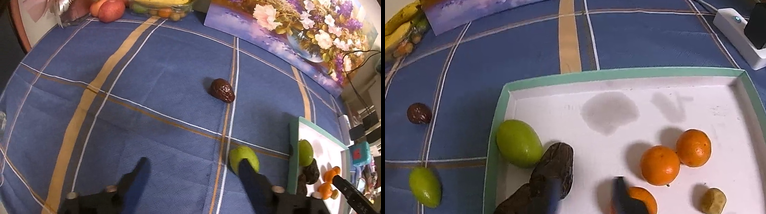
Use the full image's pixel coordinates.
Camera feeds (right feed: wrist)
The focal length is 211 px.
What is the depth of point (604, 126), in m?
0.212
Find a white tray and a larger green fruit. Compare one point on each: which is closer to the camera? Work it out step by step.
White tray: at (619, 73), depth ≈ 21.1 cm
Larger green fruit: at (518, 142), depth ≈ 17.8 cm
Compare the depths: 17.8 < 21.1
Closer: larger green fruit
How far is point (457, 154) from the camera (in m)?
0.218
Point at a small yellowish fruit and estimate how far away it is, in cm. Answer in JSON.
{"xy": [712, 202], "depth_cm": 14.7}
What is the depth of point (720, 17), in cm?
25.2
